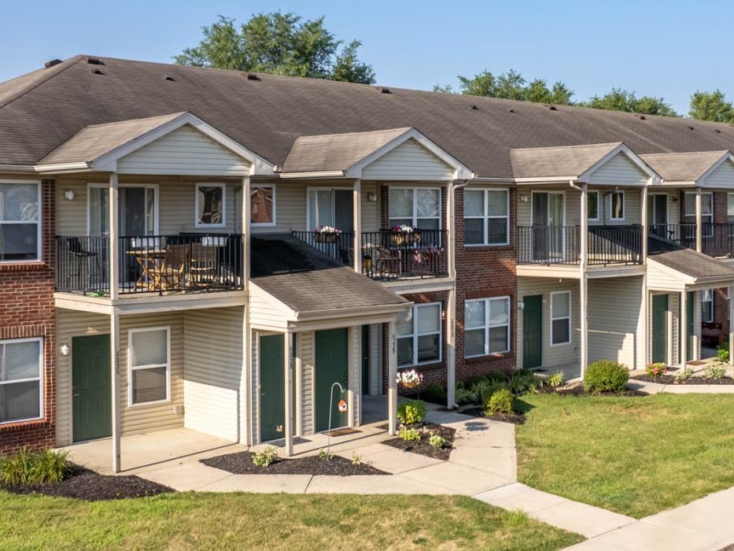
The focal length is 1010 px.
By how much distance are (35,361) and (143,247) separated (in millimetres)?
2576

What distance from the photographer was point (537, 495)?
14254 millimetres

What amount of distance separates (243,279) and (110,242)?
2576 mm

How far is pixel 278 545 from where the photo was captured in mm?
11806

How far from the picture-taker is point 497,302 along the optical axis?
24.0 m

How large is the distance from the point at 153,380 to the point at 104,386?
1088 millimetres

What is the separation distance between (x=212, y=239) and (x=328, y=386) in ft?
12.0

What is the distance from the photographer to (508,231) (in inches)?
947

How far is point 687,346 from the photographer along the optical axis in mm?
27542

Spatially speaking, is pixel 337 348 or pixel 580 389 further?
pixel 580 389

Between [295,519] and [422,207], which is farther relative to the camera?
[422,207]

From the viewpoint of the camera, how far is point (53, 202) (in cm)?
1669

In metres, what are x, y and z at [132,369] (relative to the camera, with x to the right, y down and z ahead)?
(-4.18, 1.68, 18.08)

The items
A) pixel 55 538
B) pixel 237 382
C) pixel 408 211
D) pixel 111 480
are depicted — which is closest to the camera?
pixel 55 538

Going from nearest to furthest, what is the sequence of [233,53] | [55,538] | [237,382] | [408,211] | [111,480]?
[55,538], [111,480], [237,382], [408,211], [233,53]

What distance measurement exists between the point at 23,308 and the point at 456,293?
10.0 metres

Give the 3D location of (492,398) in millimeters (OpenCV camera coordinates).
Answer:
(2506, 2466, 20214)

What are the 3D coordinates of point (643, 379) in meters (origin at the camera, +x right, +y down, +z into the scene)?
(6.76, 2.55, 24.65)

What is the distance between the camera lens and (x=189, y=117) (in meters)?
16.0

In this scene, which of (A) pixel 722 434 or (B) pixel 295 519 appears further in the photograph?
(A) pixel 722 434

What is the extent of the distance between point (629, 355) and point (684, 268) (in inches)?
108

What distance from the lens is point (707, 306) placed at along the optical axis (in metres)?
30.5

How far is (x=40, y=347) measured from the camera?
16.7m
